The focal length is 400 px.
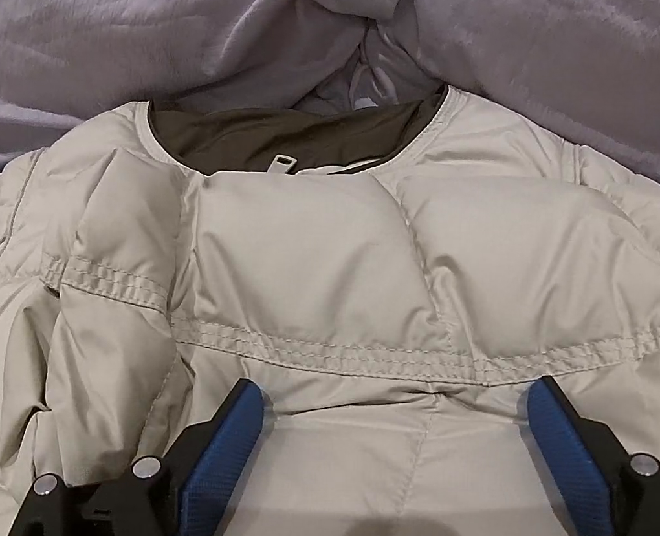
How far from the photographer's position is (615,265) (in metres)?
0.11

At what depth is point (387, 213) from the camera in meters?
0.13

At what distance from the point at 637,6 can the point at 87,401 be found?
0.924 ft

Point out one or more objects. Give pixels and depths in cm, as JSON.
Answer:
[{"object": "beige puffer jacket", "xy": [416, 275], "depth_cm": 11.6}]

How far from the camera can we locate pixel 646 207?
0.422 feet

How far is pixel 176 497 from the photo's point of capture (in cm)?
6.5

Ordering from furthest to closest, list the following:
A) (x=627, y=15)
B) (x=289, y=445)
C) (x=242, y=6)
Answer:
(x=242, y=6), (x=627, y=15), (x=289, y=445)

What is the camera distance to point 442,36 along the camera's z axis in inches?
7.86

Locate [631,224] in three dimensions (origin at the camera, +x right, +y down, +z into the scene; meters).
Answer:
(0.112, -0.018, 0.119)

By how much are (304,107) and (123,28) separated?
13.9 cm

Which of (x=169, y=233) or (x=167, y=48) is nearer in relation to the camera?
(x=169, y=233)

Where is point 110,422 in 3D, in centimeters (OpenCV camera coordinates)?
(-5.3, 3.5, 7.9)

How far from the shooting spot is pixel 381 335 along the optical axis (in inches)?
4.33

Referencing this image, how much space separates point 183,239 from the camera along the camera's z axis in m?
0.13

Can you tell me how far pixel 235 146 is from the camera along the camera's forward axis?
0.668ft

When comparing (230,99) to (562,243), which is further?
(230,99)

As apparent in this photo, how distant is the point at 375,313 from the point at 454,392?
3.1 centimetres

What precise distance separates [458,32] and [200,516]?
24.5 cm
